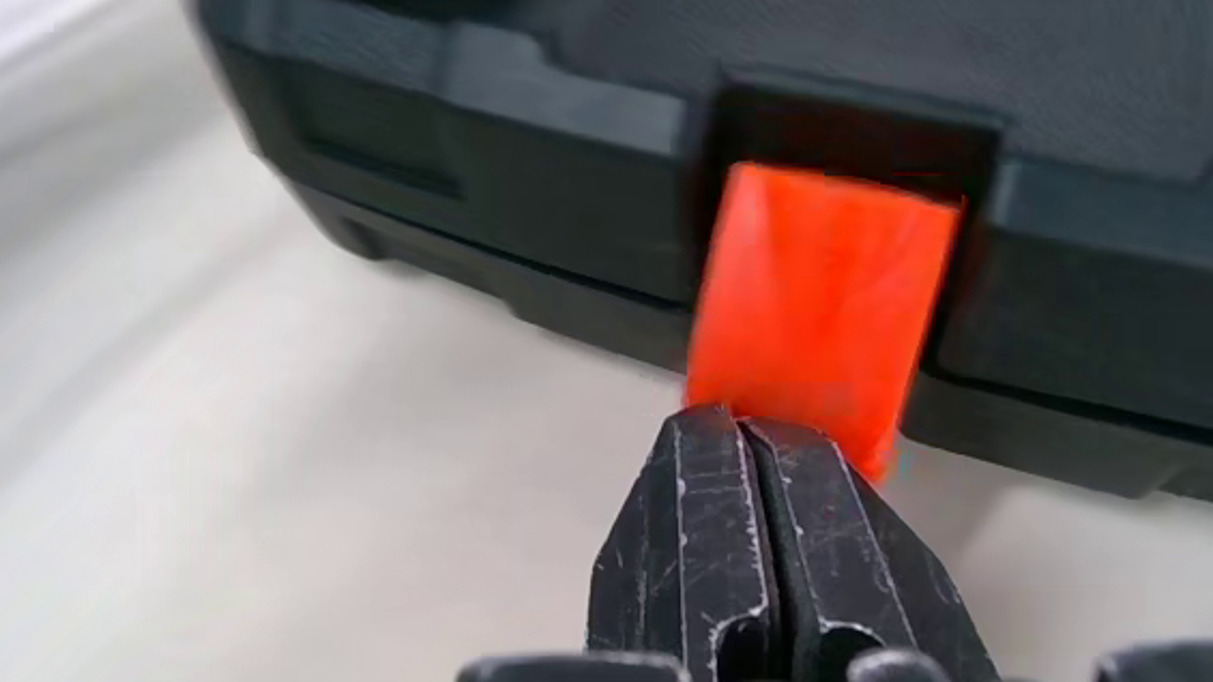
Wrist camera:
> Suppose the robot wants the round orange tape measure dead centre in its view. Should it rotate the camera right or left?
right
> For the shortest reach from an image edge to the round orange tape measure, should the arm enter from the left or right edge?
right
